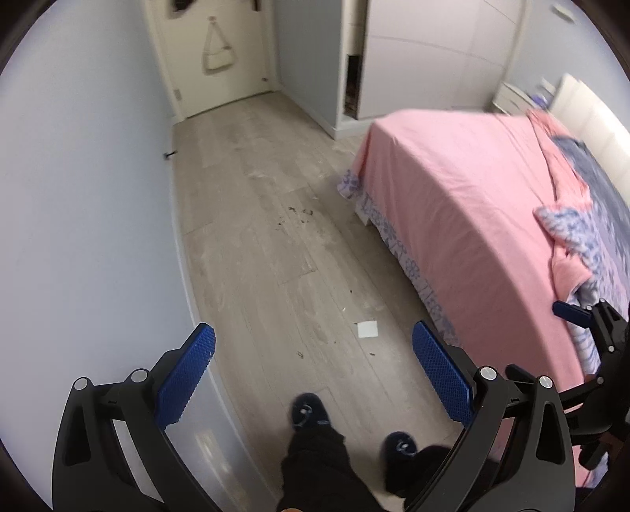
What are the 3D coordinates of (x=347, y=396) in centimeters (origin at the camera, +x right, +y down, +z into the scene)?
(12.1, 47.9, 72.7)

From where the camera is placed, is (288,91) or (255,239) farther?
(288,91)

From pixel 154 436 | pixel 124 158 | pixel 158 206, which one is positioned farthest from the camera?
pixel 158 206

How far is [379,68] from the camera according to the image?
1.01 metres

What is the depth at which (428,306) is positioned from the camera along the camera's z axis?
0.78m

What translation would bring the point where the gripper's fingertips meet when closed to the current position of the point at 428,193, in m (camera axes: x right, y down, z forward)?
(0.317, -0.210, 0.459)

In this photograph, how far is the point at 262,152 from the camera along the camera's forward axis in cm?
129.9

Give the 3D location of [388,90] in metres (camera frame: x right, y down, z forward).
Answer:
(0.467, -1.026, 1.175)

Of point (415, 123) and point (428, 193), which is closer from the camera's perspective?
point (428, 193)

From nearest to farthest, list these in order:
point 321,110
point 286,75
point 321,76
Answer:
point 321,76, point 321,110, point 286,75

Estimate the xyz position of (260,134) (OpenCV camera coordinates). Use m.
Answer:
(-0.341, -0.795, 1.393)

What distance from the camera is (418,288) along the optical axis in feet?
2.67

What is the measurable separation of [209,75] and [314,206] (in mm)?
1488

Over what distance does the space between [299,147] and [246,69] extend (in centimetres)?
101.4

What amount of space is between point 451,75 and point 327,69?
0.98 metres

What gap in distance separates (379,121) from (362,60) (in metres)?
0.69

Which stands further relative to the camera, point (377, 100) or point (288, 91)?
point (288, 91)

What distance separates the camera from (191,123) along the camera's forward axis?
1547 mm

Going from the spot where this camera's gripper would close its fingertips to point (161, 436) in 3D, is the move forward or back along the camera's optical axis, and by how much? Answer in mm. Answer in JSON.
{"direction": "back", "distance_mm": 89}

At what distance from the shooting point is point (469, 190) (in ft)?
1.76

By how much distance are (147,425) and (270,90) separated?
2301mm

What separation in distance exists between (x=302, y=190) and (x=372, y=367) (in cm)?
84.9

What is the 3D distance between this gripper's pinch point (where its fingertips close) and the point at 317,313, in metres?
0.76

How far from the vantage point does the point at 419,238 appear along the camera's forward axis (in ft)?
2.31

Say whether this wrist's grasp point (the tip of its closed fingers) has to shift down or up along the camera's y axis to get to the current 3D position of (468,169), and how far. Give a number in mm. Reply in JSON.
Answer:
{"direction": "up", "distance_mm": 298}

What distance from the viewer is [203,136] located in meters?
1.43

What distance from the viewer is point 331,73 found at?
3.351 ft
